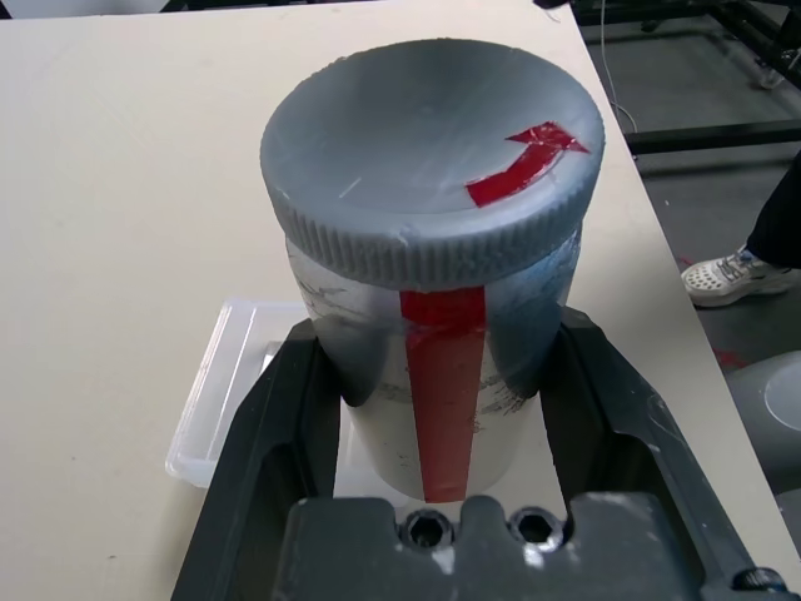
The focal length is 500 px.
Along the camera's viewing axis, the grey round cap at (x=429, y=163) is 6.7 centimetres out.
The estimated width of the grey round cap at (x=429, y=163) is 4.7 centimetres.
